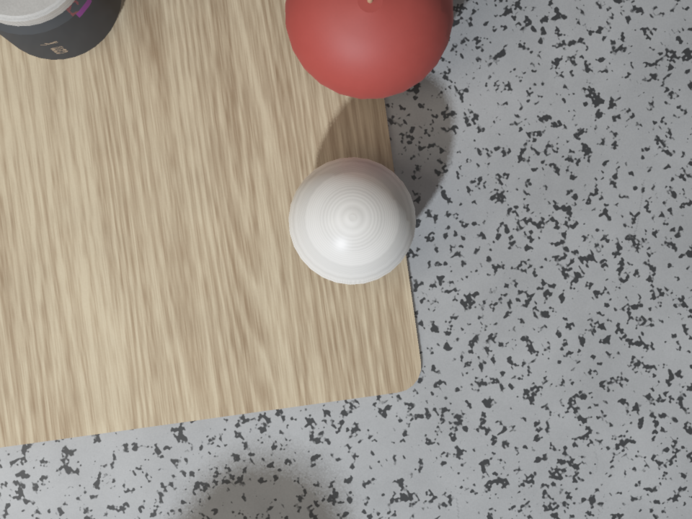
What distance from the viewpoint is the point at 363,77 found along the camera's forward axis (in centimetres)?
70.4

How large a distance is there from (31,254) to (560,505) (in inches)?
10.68

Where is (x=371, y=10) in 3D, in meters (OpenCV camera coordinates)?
(0.011, -0.105, 0.691)

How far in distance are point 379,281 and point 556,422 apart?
105 millimetres

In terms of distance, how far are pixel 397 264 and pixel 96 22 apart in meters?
0.171

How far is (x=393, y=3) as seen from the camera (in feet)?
2.271

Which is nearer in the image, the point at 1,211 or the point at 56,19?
the point at 56,19

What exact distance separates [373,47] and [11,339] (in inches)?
8.60

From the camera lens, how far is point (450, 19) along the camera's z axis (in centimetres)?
71.4

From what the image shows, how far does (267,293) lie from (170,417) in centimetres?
7.3

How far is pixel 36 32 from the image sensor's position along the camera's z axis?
2.239 ft

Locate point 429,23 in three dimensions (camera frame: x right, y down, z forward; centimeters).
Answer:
(3.6, -10.1, 70.0)

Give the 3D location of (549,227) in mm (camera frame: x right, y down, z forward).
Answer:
(95, -15, 760)

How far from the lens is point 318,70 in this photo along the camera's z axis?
711mm

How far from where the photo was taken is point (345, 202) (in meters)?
0.702

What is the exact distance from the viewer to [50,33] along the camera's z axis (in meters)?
0.689

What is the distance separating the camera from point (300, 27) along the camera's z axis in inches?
27.77

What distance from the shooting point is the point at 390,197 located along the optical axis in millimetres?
709

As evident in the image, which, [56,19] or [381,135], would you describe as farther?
[381,135]

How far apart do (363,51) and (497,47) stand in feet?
0.301
